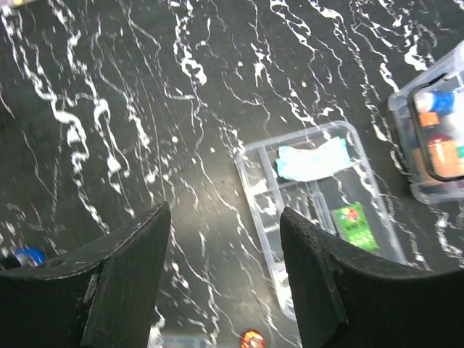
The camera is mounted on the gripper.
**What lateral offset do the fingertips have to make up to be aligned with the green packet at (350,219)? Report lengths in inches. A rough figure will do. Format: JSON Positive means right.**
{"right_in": 6}

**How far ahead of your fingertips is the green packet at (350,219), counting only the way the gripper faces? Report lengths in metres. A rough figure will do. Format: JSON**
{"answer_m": 0.09}

